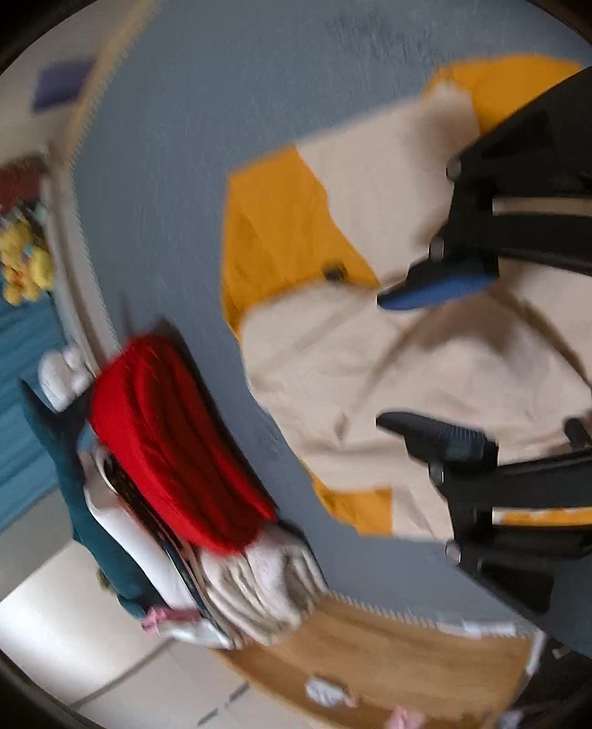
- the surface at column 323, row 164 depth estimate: 22 centimetres
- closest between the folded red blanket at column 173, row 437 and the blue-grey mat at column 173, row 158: the blue-grey mat
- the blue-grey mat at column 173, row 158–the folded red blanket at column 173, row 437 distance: 50 centimetres
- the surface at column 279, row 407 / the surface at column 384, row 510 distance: 22 centimetres
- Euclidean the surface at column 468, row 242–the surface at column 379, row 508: 40 centimetres
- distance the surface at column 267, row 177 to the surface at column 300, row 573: 99 centimetres
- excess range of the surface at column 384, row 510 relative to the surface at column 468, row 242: 30 centimetres
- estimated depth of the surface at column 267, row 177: 26 centimetres
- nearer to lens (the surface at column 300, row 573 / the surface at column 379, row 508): the surface at column 379, row 508
